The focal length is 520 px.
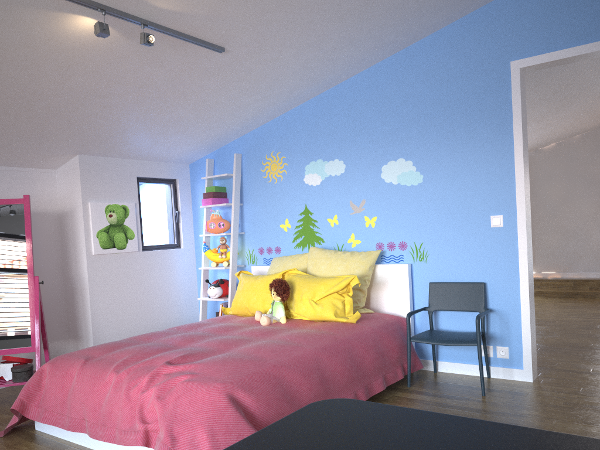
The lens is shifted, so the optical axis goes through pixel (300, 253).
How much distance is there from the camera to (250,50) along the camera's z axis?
330 centimetres

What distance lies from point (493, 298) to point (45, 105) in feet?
10.7

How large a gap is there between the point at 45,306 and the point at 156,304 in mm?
937

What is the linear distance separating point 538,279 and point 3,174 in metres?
8.38

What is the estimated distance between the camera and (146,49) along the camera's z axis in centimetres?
300

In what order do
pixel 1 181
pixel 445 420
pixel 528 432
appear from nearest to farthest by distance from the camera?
pixel 528 432 < pixel 445 420 < pixel 1 181

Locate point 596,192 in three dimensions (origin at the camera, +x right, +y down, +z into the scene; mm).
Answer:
(5051, -1042, 8849)

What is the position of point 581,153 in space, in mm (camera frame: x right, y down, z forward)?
(4850, -1718, 8937)

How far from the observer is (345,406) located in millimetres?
1007

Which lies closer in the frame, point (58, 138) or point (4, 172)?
point (58, 138)

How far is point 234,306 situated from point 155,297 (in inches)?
46.2

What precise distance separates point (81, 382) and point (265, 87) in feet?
7.93

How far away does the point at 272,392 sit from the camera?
8.15ft

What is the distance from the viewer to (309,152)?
14.4 feet

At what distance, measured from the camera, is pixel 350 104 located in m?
4.14

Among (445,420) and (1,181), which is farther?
(1,181)

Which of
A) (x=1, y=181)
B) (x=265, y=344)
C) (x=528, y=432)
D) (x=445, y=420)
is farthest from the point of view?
(x=1, y=181)

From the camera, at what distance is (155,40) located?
2.94 meters

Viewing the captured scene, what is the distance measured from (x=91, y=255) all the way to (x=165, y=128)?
1.23 metres

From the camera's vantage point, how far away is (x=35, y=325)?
370 cm

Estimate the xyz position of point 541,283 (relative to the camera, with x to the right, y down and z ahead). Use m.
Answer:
(4.26, 0.53, 9.17)

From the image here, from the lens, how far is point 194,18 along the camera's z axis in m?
2.82
